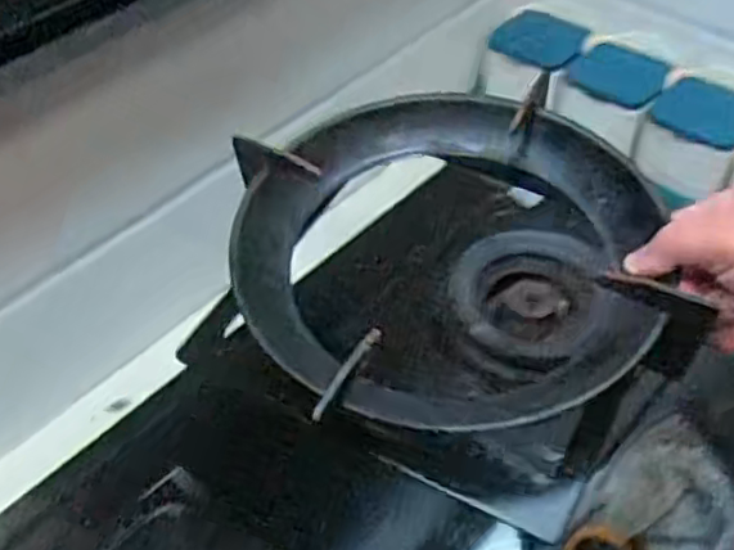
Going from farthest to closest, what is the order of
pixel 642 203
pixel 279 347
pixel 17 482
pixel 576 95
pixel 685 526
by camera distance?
1. pixel 576 95
2. pixel 17 482
3. pixel 685 526
4. pixel 642 203
5. pixel 279 347

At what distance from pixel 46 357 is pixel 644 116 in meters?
0.637

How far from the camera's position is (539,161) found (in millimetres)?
501

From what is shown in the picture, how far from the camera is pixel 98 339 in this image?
2.716 feet

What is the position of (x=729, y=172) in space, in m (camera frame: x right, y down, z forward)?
(0.346, -0.098, 0.767)

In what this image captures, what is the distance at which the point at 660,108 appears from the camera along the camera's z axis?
0.785m

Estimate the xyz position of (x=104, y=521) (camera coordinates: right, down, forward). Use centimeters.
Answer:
(-18.7, 17.6, 57.9)

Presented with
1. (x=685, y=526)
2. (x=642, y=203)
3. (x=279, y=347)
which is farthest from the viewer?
(x=685, y=526)

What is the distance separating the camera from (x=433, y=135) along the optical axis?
519 mm

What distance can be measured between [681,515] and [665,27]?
51.1 cm

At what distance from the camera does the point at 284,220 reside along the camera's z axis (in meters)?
0.469

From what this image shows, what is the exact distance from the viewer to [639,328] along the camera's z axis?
40.2 cm

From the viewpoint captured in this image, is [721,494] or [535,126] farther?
[721,494]

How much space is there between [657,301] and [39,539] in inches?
18.08

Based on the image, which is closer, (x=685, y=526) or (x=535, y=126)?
(x=535, y=126)

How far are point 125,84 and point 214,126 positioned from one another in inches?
3.69

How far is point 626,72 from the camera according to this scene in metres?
0.846

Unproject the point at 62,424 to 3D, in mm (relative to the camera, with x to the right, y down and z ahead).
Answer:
(-264, 130, 705)

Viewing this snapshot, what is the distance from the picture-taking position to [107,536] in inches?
22.29

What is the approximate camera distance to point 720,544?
55.7 centimetres

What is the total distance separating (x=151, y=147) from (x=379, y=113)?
381 millimetres

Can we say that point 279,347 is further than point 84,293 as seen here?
No
